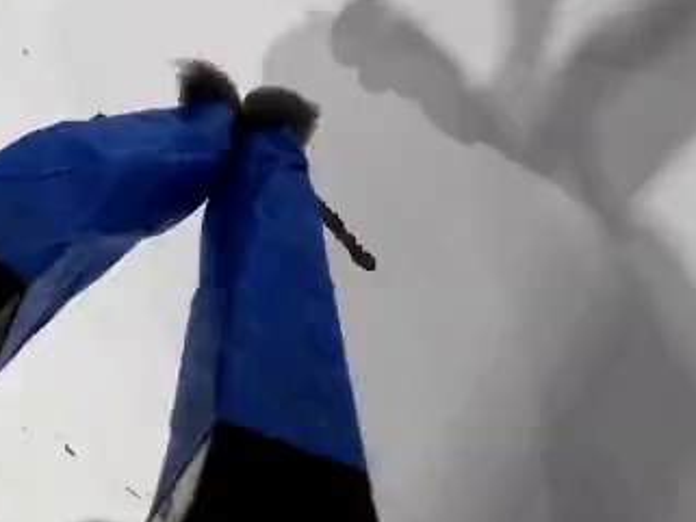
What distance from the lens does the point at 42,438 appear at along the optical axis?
28.5cm

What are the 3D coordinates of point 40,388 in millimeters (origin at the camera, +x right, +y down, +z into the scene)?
(-83, 35, 281)

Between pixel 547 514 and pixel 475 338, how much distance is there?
1.31 inches

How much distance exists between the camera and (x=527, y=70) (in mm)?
181

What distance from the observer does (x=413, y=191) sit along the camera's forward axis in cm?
19.9

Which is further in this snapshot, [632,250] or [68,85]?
[68,85]

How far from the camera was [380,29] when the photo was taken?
0.642 ft

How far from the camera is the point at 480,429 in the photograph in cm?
20.3

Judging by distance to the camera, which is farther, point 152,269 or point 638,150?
point 152,269

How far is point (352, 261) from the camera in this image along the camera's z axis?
0.21 m

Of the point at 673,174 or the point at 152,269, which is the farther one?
the point at 152,269

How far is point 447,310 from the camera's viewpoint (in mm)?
201

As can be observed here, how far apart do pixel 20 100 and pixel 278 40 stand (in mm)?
87

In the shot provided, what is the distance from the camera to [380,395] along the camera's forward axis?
0.21m

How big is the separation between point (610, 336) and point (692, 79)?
4.4 centimetres

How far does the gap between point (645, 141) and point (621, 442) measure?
0.168 feet

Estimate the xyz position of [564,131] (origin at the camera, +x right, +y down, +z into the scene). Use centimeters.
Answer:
(3.5, -2.2, 18.0)

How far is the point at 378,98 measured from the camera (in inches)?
7.85

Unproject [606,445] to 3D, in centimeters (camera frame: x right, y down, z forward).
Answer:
(4.3, 3.1, 18.9)

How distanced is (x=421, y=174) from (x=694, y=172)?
48 mm
